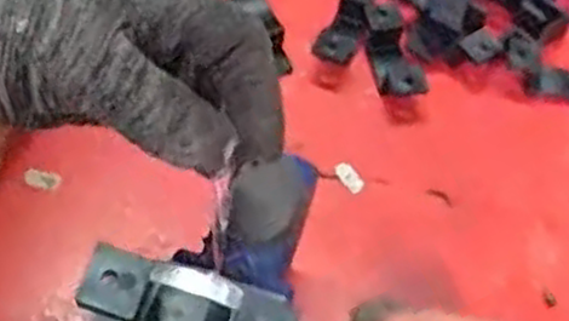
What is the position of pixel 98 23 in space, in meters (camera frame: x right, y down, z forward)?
(-0.058, -0.043, 0.276)

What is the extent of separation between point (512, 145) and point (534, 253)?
6.4 cm

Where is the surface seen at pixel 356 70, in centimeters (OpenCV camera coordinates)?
(4.1, -5.1, 52.2)

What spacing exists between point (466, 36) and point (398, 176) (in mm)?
95

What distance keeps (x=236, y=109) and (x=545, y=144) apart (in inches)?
10.10

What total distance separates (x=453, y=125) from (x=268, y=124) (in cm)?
23.2

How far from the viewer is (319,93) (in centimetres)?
51.7

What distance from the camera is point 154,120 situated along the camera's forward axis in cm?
28.2

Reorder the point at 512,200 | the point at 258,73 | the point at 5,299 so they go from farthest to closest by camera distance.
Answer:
the point at 512,200 → the point at 5,299 → the point at 258,73

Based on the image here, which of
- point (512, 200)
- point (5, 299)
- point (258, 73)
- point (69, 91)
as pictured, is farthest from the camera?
point (512, 200)

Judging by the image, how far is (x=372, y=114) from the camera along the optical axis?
513 millimetres

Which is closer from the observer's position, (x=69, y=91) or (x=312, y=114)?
(x=69, y=91)

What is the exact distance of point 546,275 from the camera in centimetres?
46.4

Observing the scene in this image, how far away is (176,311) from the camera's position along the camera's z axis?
275 millimetres

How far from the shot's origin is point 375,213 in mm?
481

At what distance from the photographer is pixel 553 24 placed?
0.53m

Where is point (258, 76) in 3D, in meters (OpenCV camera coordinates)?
(-0.009, -0.028, 0.302)

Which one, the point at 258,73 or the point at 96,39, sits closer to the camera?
the point at 96,39

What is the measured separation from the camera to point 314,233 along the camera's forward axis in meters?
0.47

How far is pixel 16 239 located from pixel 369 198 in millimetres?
188

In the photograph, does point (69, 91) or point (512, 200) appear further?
point (512, 200)

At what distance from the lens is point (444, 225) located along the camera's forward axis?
480mm
